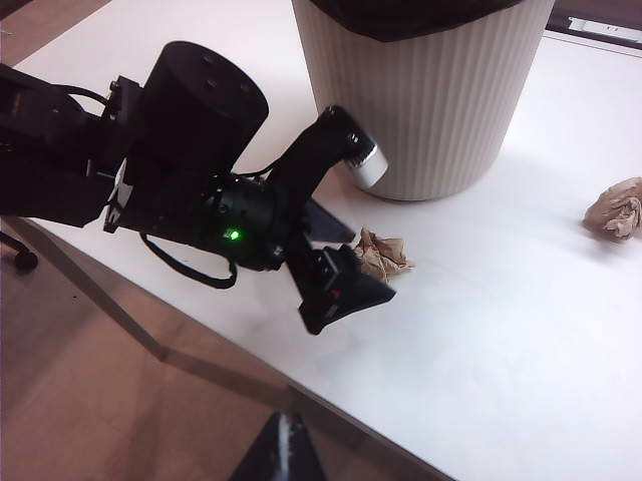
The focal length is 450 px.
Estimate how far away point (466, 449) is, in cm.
33.4
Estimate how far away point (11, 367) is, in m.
1.271
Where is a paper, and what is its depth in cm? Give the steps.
Position in the image: (382, 256)
Edges: (356, 246), (411, 267)
Size in the image = sqrt((411 - 356)^2 + (267 - 246)^2) = 59 px
Physical size: about 5.5 cm
Depth = focal length * physical size / size in the image = 450 * 5.5 / 59 = 41.9 cm
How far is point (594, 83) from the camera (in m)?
0.546
